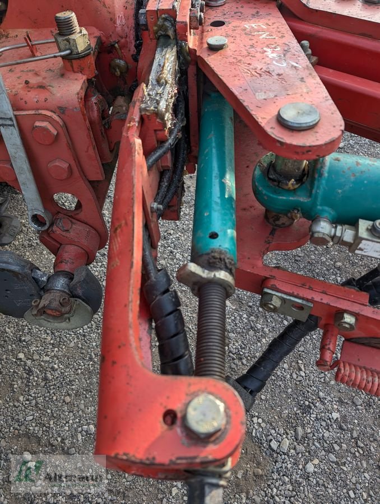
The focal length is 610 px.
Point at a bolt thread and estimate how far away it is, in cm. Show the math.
Pixel: (211, 332)
Endpoints: (209, 376), (212, 283)
Size in the image = √((212 - 209)² + (376 - 283)²) = 93 px
Real size ≈ 9.3 cm
Depth = focal length × real size / size in the image = 610 × 9.3 / 93 = 61.0 cm
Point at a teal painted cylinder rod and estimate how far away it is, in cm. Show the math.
Pixel: (214, 182)
Endpoints: (206, 264), (216, 91)
Size in the image = √((216 - 206)² + (264 - 91)²) = 173 px
Real size ≈ 20.4 cm
Depth = focal length × real size / size in the image = 610 × 20.4 / 173 = 71.9 cm
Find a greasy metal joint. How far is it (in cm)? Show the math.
Pixel: (204, 277)
Endpoints: (177, 273), (234, 283)
Size in the image = √((234 - 177)² + (283 - 273)²) = 58 px
Real size ≈ 6.0 cm
Depth = focal length × real size / size in the image = 610 × 6.0 / 58 = 63.1 cm
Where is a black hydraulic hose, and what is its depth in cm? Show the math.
Pixel: (166, 317)
Endpoints: (144, 227), (181, 374)
Size in the image = √((181 - 144)² + (374 - 227)²) = 152 px
Real size ≈ 15.2 cm
Depth = focal length × real size / size in the image = 610 × 15.2 / 152 = 61.0 cm
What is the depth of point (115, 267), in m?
0.584
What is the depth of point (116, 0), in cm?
85.7
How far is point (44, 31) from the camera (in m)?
0.872
